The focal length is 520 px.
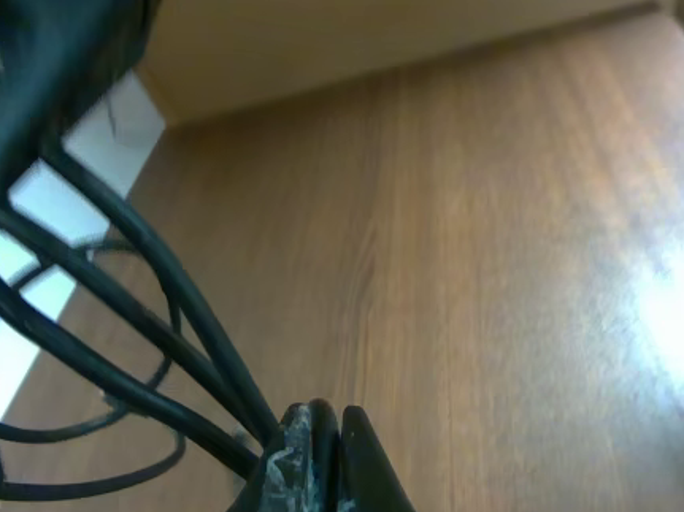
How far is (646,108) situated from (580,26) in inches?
8.85

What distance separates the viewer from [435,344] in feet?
1.48

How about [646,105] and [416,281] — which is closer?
[416,281]

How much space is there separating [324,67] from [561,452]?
0.68 metres

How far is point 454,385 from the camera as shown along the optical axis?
0.42 metres

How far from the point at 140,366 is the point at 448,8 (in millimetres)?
643

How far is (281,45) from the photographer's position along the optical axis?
0.82 metres

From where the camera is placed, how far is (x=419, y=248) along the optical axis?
0.53m

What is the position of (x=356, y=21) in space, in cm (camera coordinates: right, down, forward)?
(2.2, -35.9, 78.2)

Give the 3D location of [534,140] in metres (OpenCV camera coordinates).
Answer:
(0.219, -0.132, 0.589)

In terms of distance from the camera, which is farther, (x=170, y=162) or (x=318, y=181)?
(x=170, y=162)

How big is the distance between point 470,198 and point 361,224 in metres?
0.12

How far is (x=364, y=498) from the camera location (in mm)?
62

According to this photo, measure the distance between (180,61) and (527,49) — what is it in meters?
0.56

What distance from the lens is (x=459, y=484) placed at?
36.7cm

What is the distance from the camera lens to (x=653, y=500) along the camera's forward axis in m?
0.32

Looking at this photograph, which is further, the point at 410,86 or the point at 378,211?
the point at 410,86

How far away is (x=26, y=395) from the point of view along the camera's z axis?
0.58 meters

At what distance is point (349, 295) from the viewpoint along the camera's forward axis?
0.52m

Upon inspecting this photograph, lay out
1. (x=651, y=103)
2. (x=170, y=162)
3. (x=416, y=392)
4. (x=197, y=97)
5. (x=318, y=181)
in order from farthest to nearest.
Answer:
(x=197, y=97), (x=170, y=162), (x=318, y=181), (x=651, y=103), (x=416, y=392)

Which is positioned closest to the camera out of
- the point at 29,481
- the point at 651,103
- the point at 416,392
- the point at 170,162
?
the point at 416,392

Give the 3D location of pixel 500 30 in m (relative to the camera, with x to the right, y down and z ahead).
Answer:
(0.236, -0.336, 0.764)

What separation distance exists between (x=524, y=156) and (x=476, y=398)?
29.9cm
